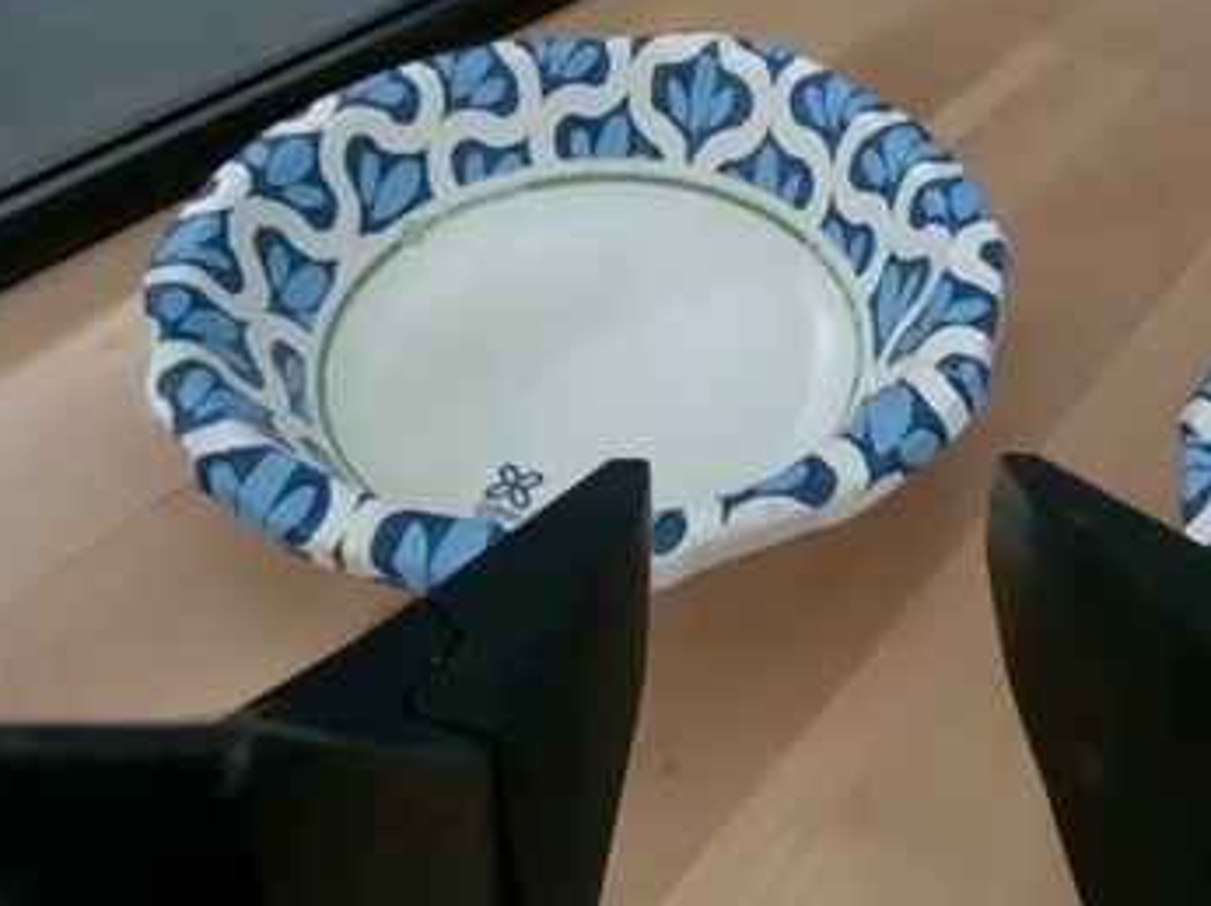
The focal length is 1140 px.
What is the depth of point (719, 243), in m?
0.293
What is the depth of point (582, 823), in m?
0.081
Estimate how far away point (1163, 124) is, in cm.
34.1
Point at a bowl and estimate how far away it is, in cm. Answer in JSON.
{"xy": [575, 253], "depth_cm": 29.2}
